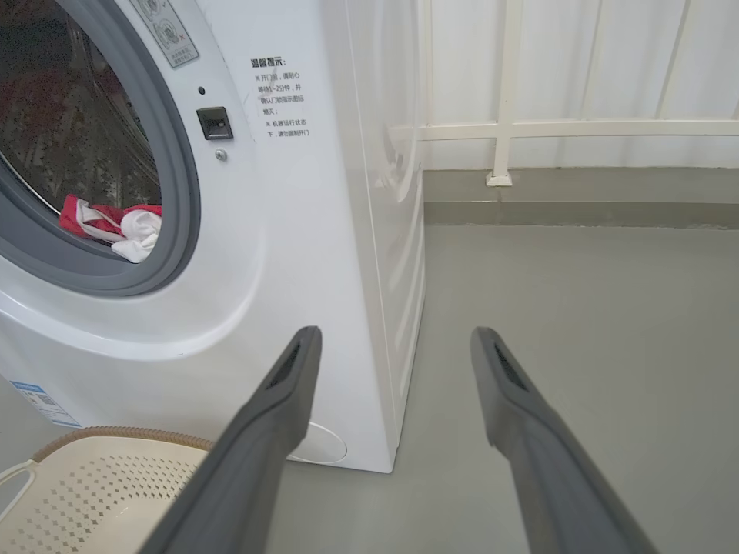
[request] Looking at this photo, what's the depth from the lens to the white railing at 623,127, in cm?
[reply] About 91.6 cm
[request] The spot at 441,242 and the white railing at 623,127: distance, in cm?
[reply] About 53.4 cm
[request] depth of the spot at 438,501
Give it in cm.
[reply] About 47.3 cm
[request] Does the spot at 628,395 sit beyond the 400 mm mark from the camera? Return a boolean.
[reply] True
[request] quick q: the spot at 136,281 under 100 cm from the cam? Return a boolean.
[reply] True
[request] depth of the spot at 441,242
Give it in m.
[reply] About 0.975 m
